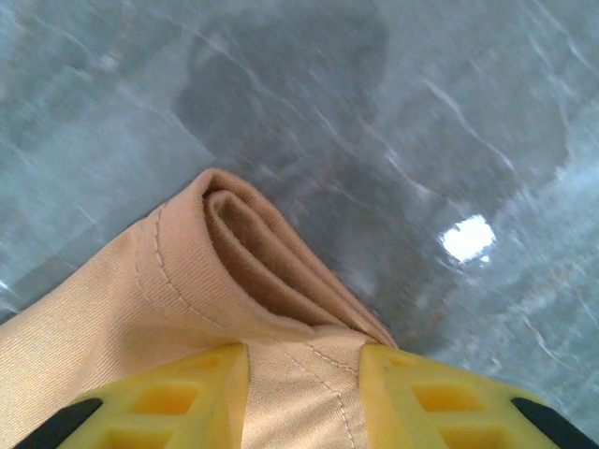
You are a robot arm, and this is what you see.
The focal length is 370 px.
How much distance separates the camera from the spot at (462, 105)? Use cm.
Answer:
Approximately 7.1 centimeters.
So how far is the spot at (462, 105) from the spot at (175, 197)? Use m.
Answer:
Approximately 0.061 meters.
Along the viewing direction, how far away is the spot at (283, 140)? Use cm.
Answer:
That's 7.4 centimeters.
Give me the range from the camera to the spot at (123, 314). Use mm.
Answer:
I'd say 82 millimeters.
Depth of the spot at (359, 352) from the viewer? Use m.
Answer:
It's roughly 0.088 meters from the lens.
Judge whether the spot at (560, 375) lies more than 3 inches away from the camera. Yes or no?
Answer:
yes
